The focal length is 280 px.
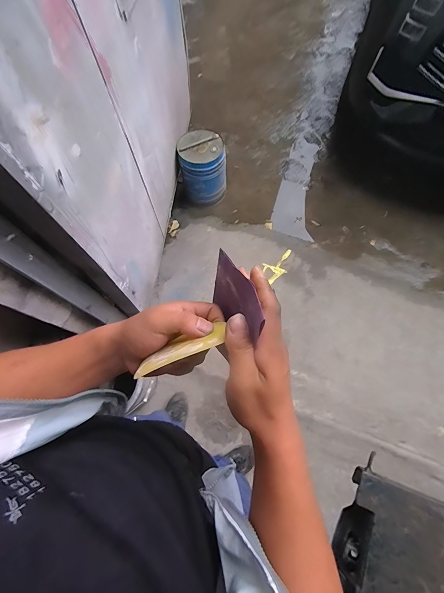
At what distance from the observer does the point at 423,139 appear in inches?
60.11

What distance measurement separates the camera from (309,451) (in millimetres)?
1200

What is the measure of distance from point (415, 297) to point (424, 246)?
367mm

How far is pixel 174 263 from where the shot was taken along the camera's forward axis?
1.678m

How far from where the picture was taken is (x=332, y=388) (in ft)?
4.269

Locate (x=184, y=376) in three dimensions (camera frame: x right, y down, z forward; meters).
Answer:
(-0.174, 0.372, 1.318)

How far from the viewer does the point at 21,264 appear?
0.678 metres

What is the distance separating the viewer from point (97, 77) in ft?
2.386

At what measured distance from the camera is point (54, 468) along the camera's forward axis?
0.258m

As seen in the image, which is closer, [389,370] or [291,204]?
[389,370]

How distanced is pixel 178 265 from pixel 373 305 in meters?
1.097

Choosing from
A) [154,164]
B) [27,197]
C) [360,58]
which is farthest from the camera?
[360,58]

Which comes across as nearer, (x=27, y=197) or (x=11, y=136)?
(x=11, y=136)

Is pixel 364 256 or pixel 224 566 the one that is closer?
pixel 224 566

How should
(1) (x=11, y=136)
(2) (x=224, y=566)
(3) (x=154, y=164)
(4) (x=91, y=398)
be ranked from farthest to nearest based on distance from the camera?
1. (3) (x=154, y=164)
2. (1) (x=11, y=136)
3. (4) (x=91, y=398)
4. (2) (x=224, y=566)

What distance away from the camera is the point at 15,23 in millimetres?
468

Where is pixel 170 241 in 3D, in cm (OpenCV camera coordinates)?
(-31.0, -33.4, 172.5)

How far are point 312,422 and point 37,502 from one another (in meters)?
1.207

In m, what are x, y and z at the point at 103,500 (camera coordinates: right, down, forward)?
(-0.101, 0.175, 0.244)

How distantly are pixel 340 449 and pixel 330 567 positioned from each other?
1.105 m

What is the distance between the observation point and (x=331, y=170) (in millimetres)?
1940

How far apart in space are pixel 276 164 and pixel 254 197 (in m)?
0.316

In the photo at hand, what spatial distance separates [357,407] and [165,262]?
4.037 ft
